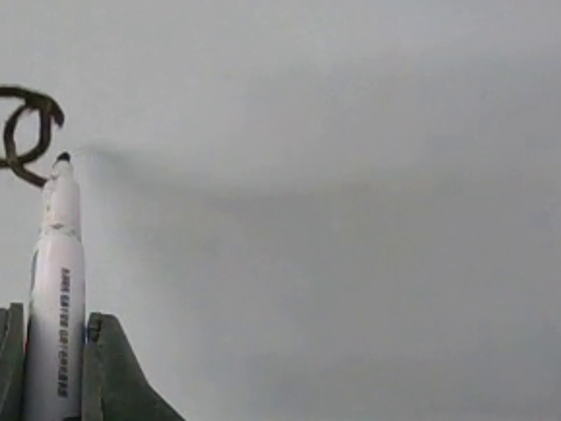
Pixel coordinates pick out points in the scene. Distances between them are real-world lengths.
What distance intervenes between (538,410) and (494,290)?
0.044m

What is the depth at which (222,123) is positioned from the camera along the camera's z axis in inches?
8.26

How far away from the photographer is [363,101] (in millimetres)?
215

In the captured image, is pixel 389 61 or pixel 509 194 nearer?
pixel 389 61

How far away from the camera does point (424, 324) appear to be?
0.246m

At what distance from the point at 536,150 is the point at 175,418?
0.524ft

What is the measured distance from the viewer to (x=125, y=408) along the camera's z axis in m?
0.094

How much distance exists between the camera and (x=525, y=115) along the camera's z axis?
225 mm

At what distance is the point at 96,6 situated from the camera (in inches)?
7.58

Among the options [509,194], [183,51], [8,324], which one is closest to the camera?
[8,324]

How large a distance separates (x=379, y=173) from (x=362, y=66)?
2.9cm

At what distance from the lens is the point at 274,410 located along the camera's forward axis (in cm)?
25.0

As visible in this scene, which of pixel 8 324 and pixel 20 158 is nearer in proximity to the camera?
pixel 8 324

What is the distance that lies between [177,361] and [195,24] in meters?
0.095

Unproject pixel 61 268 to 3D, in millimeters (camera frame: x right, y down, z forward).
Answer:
(-39, 10, 145)

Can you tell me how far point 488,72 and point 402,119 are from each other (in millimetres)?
22

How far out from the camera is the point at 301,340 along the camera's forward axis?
0.242 metres

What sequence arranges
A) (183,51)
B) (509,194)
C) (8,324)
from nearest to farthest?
(8,324) → (183,51) → (509,194)

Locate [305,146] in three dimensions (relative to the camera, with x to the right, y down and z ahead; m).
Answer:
(0.005, -0.016, 0.217)

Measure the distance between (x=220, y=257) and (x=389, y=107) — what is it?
57mm

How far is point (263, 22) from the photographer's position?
0.661ft

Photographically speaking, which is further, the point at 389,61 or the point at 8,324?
the point at 389,61

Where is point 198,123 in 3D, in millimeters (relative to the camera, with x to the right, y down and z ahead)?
(-21, -21, 209)
